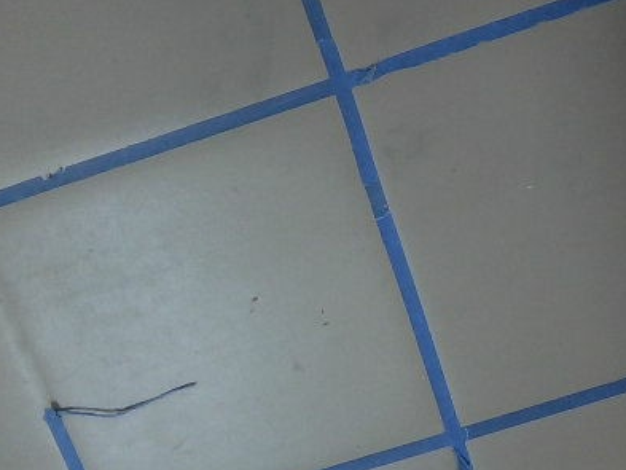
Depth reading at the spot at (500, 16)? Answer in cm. 42.4
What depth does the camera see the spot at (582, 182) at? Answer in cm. 44.0
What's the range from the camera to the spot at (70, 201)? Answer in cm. 47.0
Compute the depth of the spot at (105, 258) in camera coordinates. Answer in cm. 47.6
